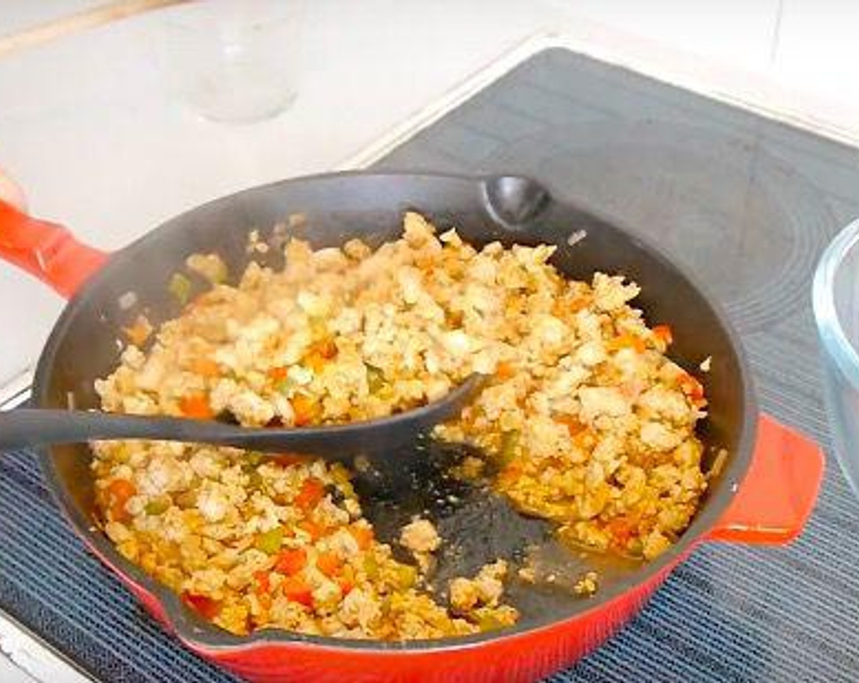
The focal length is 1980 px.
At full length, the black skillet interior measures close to 10.9 inches.
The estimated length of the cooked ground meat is 9.5 inches.
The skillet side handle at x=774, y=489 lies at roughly 28.2 inches from the camera.
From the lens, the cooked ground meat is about 31.8 inches away.
